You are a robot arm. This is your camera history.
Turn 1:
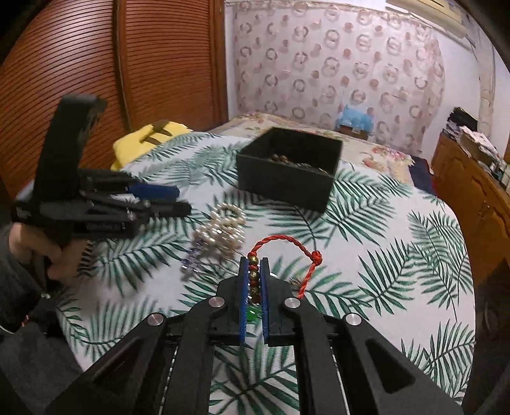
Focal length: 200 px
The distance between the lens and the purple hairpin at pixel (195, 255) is 20.0 cm.
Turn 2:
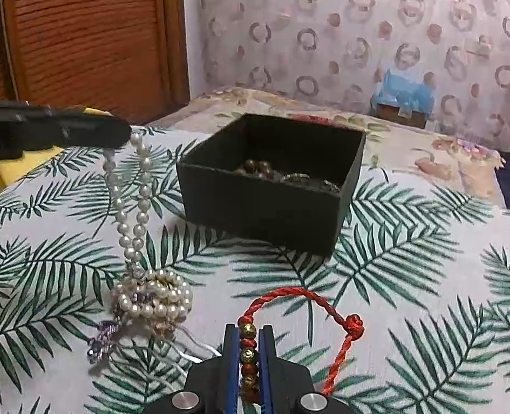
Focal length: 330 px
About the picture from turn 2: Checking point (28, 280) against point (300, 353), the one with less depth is point (300, 353).
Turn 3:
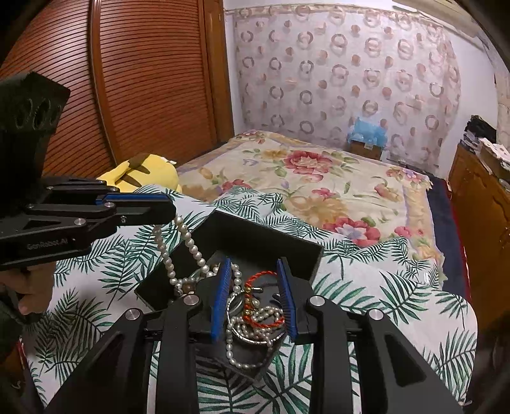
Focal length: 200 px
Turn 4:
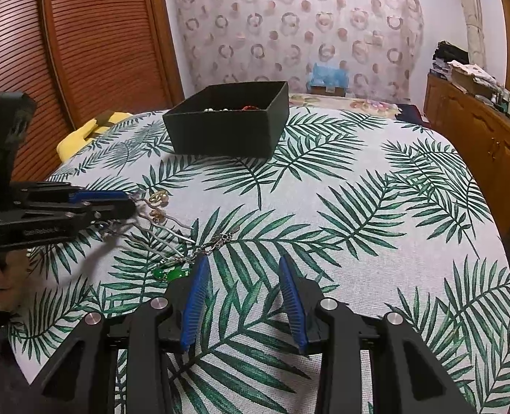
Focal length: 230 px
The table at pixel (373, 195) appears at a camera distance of 18.4 cm.
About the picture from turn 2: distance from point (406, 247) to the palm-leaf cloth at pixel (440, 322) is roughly 7.7 cm
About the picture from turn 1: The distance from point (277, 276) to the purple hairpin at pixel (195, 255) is 8.8 cm.
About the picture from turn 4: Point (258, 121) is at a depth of 21.0 cm.
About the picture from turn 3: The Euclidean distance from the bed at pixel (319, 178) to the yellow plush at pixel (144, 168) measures 77.5 cm.
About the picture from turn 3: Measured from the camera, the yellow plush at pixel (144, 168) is 62.6 cm away.
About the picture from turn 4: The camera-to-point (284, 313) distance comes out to 12.2 cm.
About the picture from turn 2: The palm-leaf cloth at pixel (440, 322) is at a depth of 18.8 cm.
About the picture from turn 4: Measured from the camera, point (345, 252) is 14.8 cm away.
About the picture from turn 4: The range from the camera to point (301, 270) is 14.2 cm.
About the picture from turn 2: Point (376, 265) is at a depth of 23.4 cm.
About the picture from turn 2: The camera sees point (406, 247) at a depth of 25.1 cm.
